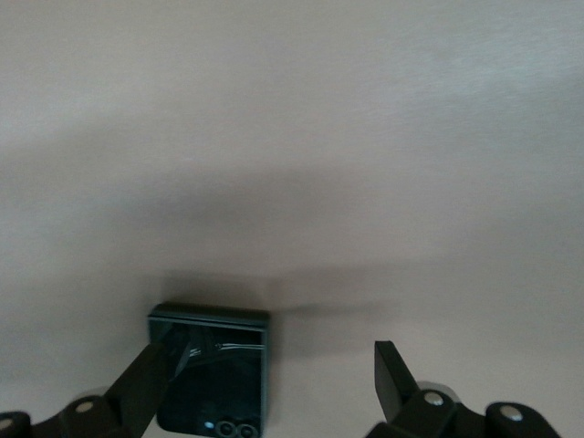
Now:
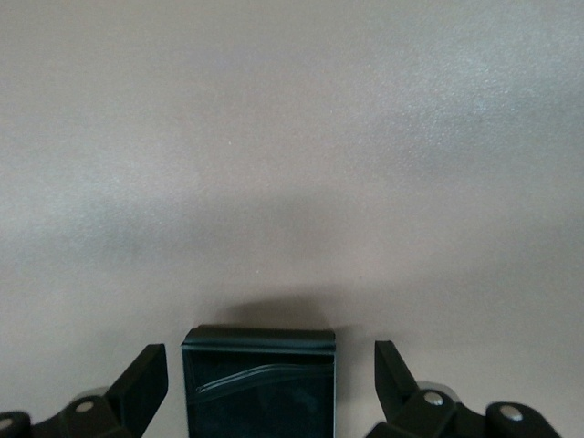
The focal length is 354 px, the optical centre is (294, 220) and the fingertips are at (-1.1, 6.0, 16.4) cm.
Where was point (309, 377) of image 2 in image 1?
[248, 348]
